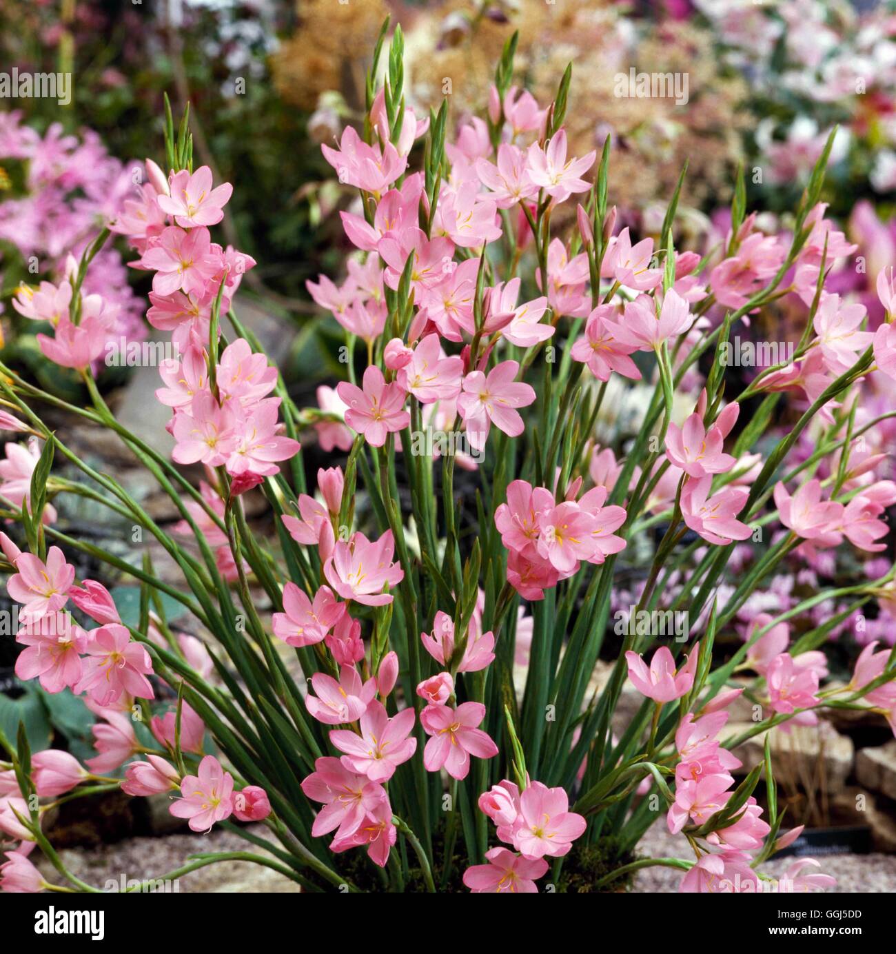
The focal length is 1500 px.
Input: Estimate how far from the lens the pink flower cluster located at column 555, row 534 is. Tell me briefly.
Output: Close to 0.928 metres.
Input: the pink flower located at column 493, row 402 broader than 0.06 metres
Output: Nope.
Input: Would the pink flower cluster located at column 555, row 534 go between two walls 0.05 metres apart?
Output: Nope.
